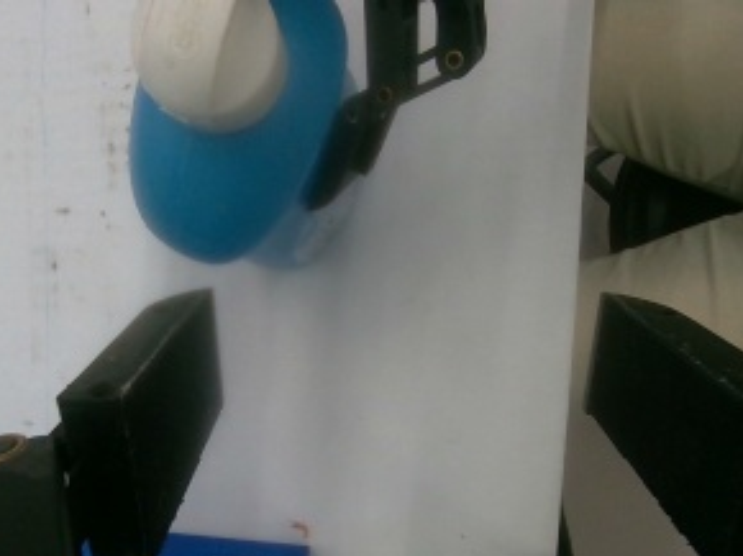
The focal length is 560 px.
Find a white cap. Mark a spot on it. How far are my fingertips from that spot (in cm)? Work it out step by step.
Where the fingertips would meet: pixel (399, 339), depth: about 11.2 cm
White cap: pixel (211, 57), depth: about 11.5 cm
Ahead = object depth - fingertip depth = 11.5 - 11.2 = 0.3 cm
Right of the fingertips: about -3.9 cm
Down from the fingertips: about -5.9 cm
Straight-line distance = sqrt(ahead^2 + right^2 + down^2) = sqrt(0.3^2 + (-3.9)^2 + (-5.9)^2) = 7.1 cm
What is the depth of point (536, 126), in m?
0.30
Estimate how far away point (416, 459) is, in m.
0.31
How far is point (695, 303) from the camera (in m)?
0.42
